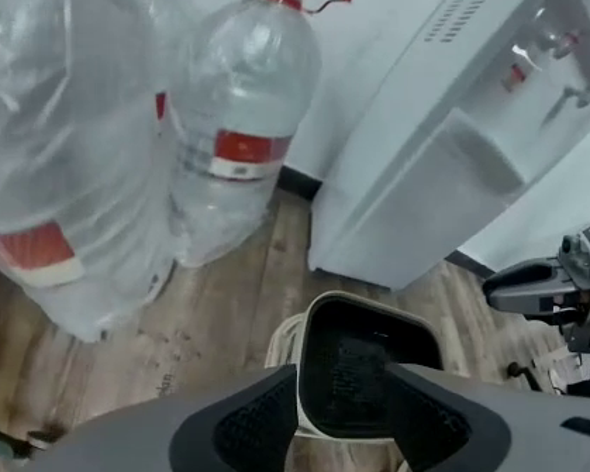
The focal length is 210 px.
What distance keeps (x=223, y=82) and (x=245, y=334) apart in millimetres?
406

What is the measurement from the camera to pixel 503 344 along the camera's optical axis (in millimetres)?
594

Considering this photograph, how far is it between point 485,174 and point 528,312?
0.24 meters

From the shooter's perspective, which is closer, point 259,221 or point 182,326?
point 182,326

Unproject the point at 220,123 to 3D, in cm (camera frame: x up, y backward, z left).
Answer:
(17.2, -31.5, 11.8)

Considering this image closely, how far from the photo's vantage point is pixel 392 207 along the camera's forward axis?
1.166 ft

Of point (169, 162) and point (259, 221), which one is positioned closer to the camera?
point (169, 162)

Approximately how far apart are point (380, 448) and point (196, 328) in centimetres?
43.3

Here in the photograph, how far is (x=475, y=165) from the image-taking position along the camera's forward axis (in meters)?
0.26

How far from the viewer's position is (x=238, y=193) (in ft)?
1.39

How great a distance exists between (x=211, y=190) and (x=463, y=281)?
105.3cm

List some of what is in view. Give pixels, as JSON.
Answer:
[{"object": "white water dispenser", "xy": [487, 109]}, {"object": "bin", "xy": [358, 361]}]

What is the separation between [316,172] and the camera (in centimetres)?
64.0

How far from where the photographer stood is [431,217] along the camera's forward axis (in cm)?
35.4

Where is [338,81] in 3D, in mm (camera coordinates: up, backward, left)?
(375, -452, -87)

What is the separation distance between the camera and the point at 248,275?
456 mm

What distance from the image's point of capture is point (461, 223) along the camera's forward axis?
0.35m

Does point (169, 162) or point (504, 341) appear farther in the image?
point (504, 341)
